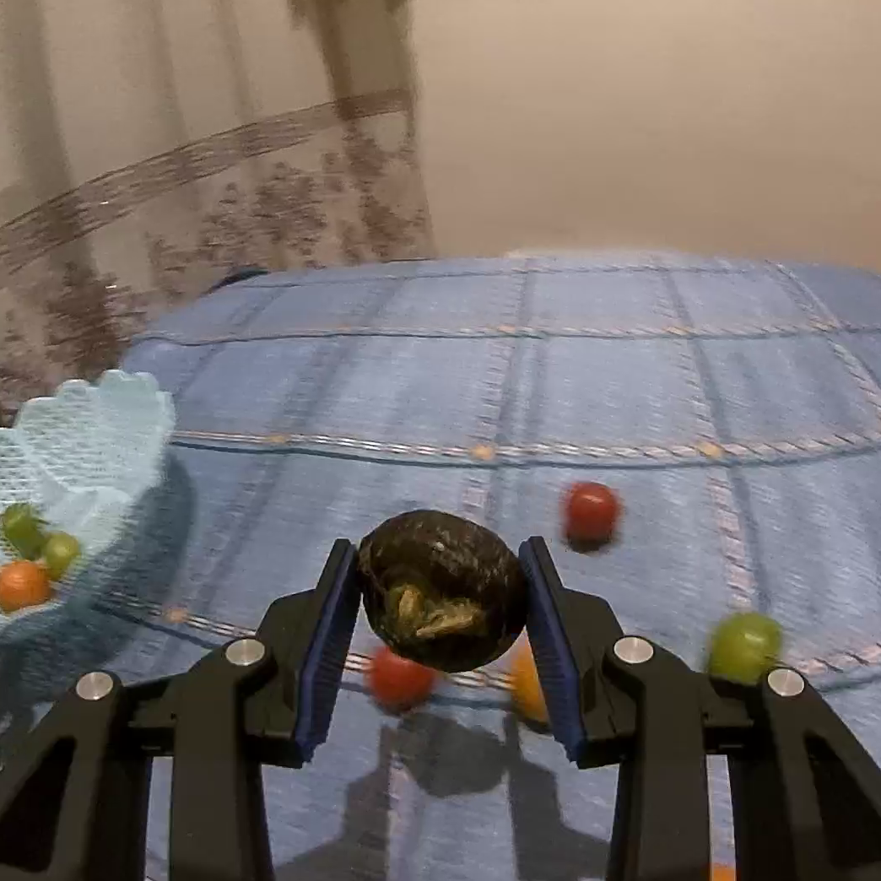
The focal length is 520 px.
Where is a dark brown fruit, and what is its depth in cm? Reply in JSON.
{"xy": [445, 588], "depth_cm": 9.9}
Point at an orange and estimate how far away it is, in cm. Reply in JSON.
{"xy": [24, 585], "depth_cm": 19.7}
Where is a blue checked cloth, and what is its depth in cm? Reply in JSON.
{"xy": [812, 451], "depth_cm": 23.5}
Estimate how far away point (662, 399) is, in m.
0.293
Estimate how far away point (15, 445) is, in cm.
29.0
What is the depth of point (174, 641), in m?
0.205
